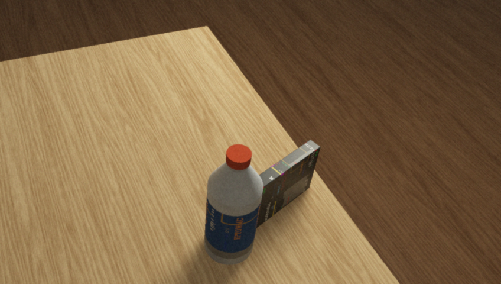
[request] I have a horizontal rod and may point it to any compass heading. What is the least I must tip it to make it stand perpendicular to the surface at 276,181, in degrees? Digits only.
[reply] 1
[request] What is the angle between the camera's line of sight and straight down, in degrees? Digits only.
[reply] 46
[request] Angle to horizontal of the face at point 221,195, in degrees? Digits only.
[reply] 59
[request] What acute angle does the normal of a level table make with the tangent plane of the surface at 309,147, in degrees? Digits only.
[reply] 90
